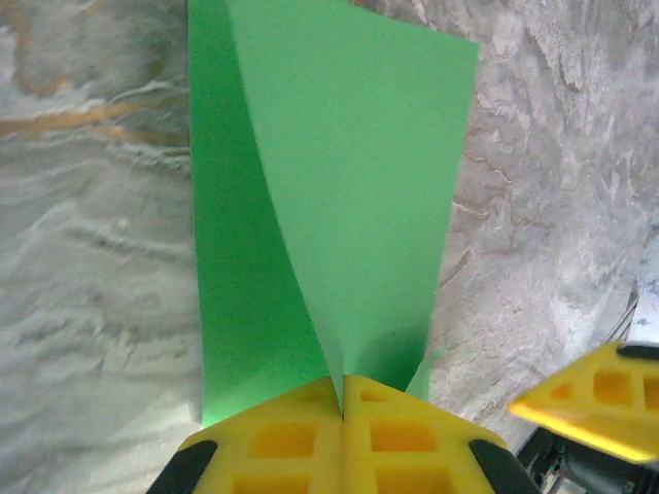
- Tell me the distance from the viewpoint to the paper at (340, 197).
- approx. 11.1 centimeters
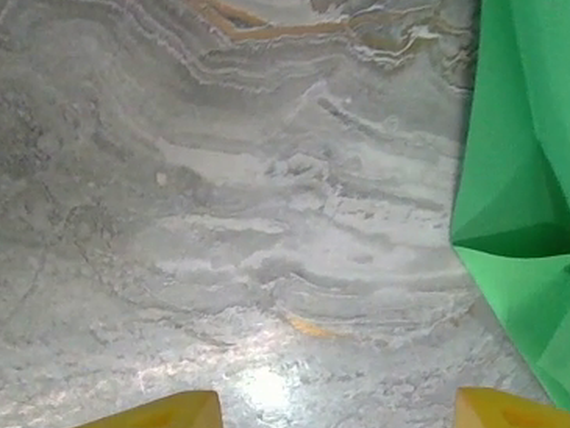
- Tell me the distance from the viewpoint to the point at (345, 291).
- approx. 16.9 centimeters
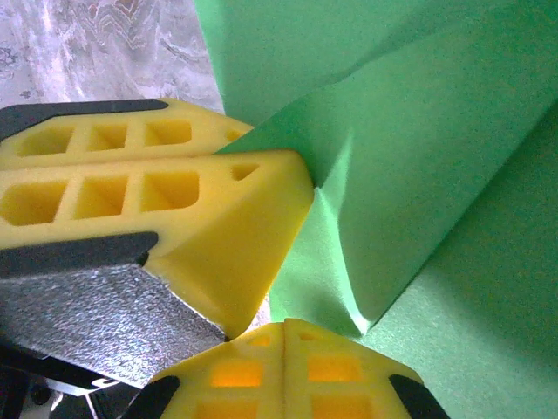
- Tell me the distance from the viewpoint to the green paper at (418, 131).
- approx. 5.6 centimeters
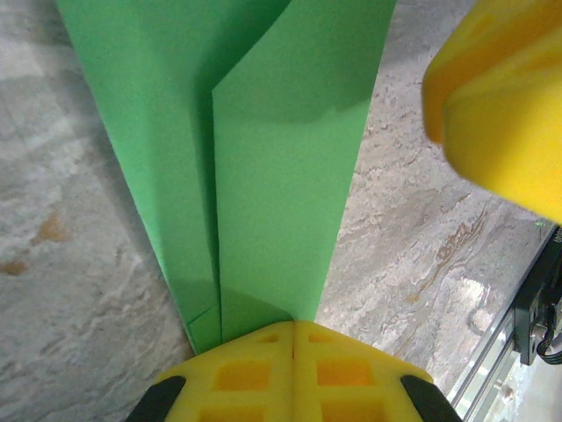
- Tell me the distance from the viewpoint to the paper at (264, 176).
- approx. 7.5 centimeters
